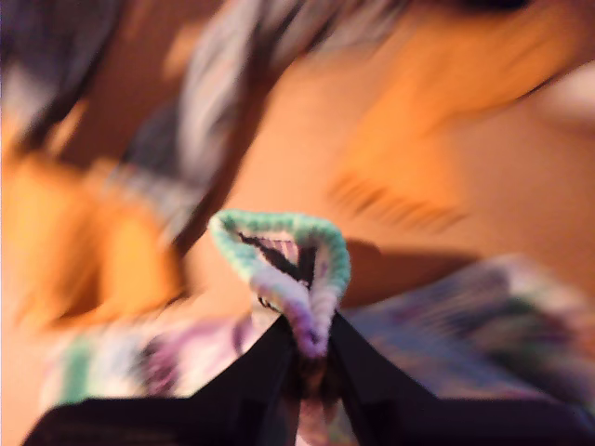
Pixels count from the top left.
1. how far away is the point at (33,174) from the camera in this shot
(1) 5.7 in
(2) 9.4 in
2
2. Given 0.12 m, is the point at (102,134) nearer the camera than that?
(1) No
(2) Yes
1
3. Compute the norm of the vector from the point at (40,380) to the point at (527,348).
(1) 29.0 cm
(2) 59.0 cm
1
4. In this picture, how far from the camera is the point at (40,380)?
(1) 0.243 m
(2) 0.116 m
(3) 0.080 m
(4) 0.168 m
1
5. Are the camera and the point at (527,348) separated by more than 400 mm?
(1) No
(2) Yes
1
